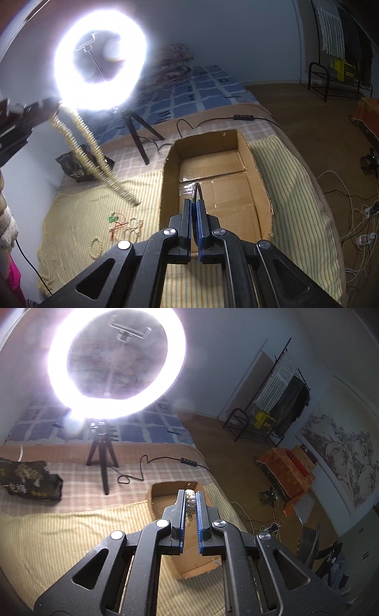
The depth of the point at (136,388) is 0.25 m.
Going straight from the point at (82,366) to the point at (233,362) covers 1.93 m.
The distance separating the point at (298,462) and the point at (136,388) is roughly 1.96 m.
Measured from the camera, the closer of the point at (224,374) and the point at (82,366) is the point at (82,366).
